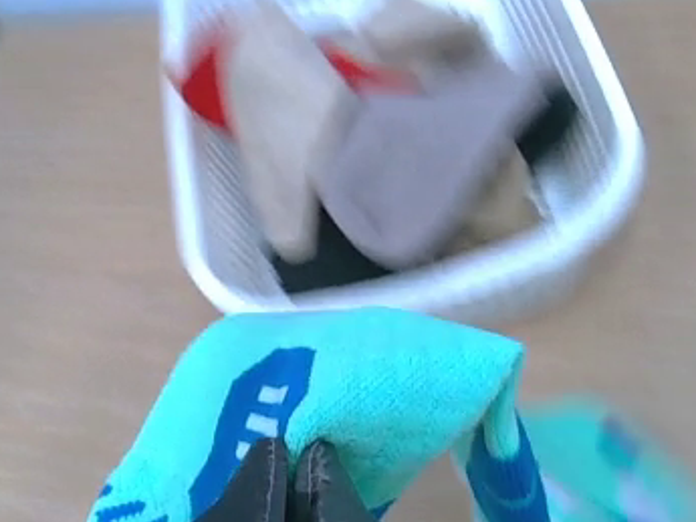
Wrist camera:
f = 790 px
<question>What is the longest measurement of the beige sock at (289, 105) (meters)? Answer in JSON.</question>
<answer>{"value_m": 0.11}</answer>
